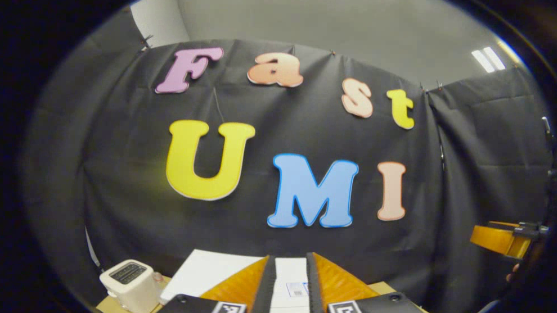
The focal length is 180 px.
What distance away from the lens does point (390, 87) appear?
0.862 m

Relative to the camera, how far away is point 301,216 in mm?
634

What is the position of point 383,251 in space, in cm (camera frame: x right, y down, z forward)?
(48.9, 49.5, 62.4)

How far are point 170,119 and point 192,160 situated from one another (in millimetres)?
231

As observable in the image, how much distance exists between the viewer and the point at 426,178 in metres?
0.720

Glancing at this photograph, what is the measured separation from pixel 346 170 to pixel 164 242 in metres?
0.794

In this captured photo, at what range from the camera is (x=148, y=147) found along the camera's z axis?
22.77 inches

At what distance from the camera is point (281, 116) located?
2.348 ft

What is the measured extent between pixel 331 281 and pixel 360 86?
97.5cm

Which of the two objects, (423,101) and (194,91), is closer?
(194,91)

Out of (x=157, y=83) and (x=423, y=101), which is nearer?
(x=157, y=83)

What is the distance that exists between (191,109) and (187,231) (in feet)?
1.752

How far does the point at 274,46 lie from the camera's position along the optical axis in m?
0.808

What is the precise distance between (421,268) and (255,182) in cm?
100.9

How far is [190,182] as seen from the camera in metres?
0.585

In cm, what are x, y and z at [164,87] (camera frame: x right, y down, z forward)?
(-54.0, -38.1, 66.4)

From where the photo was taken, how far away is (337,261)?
1.970 ft

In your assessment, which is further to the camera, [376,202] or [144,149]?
[376,202]

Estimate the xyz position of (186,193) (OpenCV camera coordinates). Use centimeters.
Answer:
(-33.2, 14.1, 57.1)

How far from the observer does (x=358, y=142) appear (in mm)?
733

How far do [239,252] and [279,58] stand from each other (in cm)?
99.0
